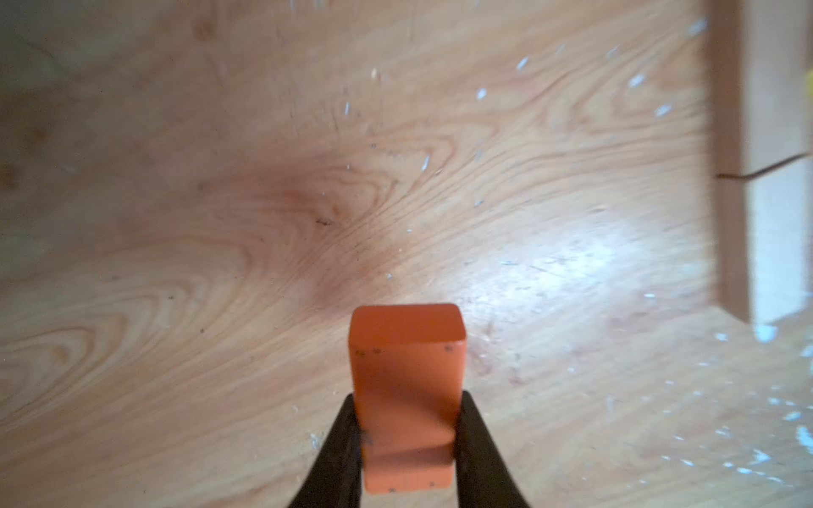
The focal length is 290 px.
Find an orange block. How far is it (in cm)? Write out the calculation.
Pixel: (407, 341)
Edges: (354, 400), (461, 395)
Size in pixels = sqrt((461 - 354)**2 + (400 - 395)**2) = 107 px
True size ~ 2.9 cm
Depth = focal length * true size / size in pixels = 290 * 2.9 / 107 = 7.9 cm
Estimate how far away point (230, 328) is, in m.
0.139
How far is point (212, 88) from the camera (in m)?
0.108
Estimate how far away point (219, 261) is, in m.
0.129
